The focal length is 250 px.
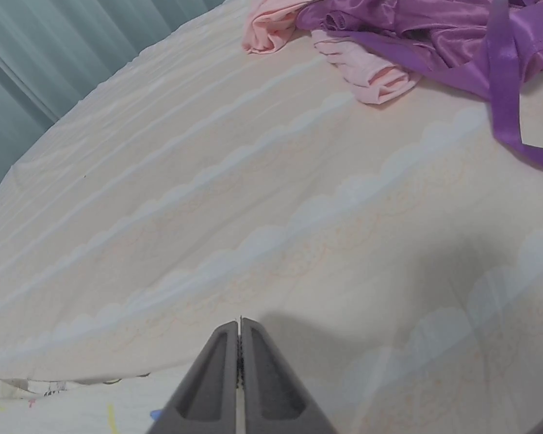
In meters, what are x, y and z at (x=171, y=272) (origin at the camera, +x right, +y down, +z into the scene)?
(-0.060, 0.035, 0.143)

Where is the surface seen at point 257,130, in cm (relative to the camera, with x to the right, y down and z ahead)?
(-1.0, -6.7, 18.9)

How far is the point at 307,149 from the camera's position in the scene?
15.8 cm

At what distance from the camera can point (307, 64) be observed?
0.722ft

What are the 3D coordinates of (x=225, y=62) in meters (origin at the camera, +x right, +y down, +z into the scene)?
(-0.058, -0.210, 0.302)

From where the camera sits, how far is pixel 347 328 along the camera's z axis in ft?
0.321

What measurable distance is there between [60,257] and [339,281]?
259mm

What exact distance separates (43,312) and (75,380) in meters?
0.095

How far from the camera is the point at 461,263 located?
9.3 centimetres

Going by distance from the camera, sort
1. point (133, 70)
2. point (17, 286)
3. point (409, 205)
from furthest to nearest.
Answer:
point (133, 70)
point (17, 286)
point (409, 205)

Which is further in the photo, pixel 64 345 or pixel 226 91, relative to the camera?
pixel 226 91

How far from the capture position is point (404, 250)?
0.345 ft

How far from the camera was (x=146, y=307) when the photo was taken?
13.5 centimetres

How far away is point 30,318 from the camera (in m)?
0.168

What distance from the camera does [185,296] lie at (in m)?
0.131

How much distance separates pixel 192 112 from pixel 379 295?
9.74 inches

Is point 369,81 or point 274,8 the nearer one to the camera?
point 369,81

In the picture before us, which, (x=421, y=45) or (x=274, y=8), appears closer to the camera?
(x=421, y=45)

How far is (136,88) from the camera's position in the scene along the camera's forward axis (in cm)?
43.3

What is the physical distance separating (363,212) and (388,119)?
0.228 ft

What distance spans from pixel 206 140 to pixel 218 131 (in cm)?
1.3

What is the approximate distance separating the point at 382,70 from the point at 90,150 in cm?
41.4

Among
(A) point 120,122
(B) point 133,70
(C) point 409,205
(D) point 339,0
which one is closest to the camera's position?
(C) point 409,205
